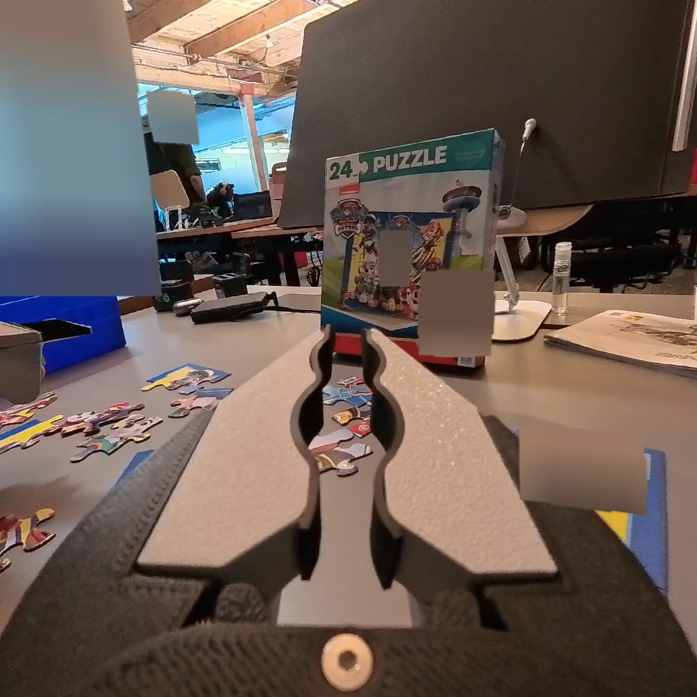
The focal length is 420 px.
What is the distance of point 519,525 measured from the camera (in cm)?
6.9

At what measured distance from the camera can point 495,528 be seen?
0.225 feet

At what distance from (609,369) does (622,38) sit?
286 millimetres

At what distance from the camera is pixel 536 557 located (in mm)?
64

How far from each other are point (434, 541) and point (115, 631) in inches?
1.83

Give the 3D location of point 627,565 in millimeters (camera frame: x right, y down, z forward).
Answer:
(42, 33, 63)

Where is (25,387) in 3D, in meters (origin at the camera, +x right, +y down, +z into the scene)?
(-0.247, 0.031, 0.321)

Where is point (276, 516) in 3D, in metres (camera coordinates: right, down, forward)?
(-0.012, 0.029, 0.070)

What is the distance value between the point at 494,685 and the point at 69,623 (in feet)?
0.18

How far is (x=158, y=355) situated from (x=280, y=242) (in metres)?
2.10

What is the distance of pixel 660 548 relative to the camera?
0.20m

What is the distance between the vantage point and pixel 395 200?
1.421 feet

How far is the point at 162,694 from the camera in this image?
45 mm

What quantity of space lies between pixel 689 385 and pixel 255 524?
0.40 m

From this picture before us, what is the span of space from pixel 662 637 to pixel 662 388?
1.180 ft

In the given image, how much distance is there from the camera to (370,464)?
0.29 m

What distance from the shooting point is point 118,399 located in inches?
18.21

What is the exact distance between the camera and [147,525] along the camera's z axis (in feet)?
0.22
